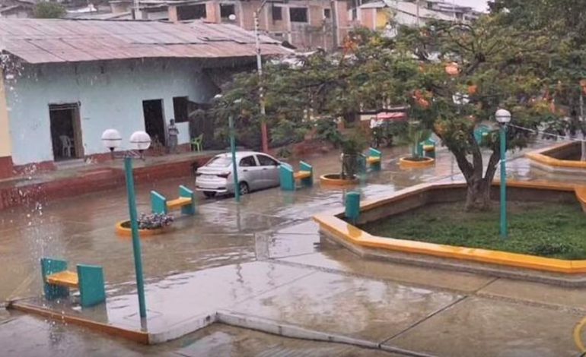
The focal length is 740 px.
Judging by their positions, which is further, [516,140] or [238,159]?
[238,159]

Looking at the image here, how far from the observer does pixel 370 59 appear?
43.2 feet

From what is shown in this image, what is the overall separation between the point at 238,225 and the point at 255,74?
3.54 meters

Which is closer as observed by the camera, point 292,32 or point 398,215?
point 398,215

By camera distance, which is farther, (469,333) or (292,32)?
(292,32)

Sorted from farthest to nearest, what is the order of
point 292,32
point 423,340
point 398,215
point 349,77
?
point 292,32 > point 398,215 > point 349,77 > point 423,340

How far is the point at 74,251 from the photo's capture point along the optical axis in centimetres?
1445

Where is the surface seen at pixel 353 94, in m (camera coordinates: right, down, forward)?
(1.01, -1.40, 12.34)

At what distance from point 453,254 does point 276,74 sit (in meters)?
4.88

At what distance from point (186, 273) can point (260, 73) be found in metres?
4.39

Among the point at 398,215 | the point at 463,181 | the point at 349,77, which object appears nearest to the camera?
the point at 349,77

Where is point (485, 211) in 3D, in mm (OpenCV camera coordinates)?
(3863, 663, 14852)

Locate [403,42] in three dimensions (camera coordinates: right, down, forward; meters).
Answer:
(2.07, -2.55, 13.87)

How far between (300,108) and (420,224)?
349 cm

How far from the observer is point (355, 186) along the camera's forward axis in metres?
21.0

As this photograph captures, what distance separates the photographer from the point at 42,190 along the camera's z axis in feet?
70.9

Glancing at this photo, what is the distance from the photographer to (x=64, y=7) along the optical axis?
162ft

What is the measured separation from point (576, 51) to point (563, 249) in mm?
4164

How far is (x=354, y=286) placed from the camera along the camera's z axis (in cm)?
1058

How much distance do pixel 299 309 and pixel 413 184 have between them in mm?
11797

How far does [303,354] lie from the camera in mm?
8188

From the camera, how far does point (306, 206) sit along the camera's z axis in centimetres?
1795

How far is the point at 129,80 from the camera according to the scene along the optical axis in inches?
1080
